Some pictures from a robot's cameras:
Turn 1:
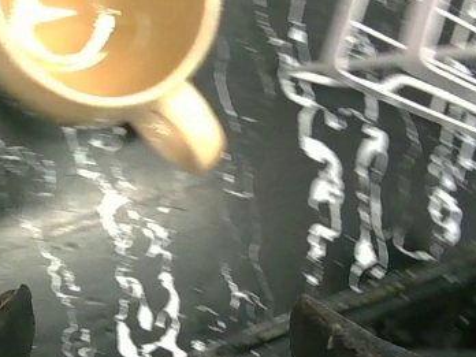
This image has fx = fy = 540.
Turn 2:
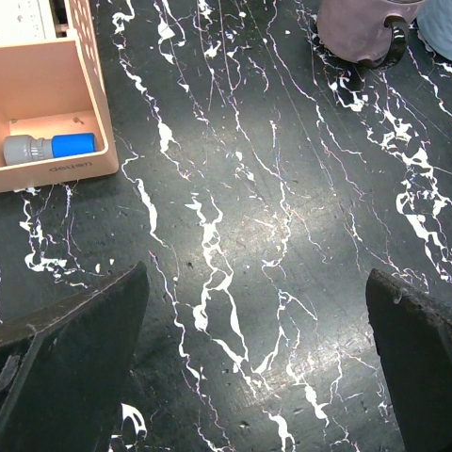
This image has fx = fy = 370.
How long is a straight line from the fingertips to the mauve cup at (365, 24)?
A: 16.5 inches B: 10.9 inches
B

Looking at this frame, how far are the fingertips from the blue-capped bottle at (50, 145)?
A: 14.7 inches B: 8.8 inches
B

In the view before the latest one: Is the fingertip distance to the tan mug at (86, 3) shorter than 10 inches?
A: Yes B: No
A

